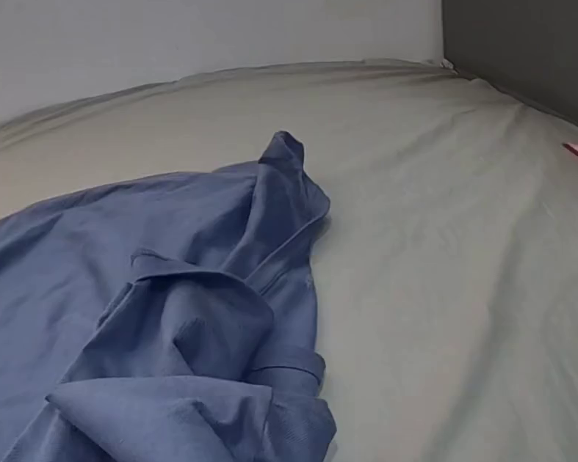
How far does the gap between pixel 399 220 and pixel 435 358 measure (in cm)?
15.9

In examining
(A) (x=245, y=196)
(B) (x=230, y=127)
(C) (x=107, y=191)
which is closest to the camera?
(A) (x=245, y=196)

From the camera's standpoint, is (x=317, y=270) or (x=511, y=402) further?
(x=317, y=270)

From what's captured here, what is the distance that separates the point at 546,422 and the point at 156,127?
68.3 cm

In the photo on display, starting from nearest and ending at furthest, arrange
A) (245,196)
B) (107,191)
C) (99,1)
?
(245,196) < (107,191) < (99,1)

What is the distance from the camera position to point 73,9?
999 millimetres

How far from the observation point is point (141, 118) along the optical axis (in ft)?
2.544

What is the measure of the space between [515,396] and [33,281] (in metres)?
0.364

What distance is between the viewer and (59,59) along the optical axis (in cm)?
105.5

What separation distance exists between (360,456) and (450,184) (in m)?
0.324

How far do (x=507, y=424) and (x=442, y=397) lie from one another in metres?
0.039

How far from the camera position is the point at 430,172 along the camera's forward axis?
45.0 cm

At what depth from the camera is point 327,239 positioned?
0.335m

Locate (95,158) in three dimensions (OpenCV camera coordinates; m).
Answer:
(-0.288, -0.125, 0.596)

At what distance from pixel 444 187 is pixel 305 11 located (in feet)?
3.009

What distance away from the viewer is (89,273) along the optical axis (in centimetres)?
30.3

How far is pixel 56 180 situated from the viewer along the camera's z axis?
540 mm

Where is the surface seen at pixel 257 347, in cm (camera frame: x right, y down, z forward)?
(-1.7, 6.5, 22.7)

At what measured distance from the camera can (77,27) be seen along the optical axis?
1025mm

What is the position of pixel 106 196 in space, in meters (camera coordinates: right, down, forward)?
(-0.189, -0.043, 0.417)

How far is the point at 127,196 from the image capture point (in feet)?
1.335

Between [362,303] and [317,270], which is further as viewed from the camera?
[317,270]

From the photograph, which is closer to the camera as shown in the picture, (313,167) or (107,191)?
(107,191)
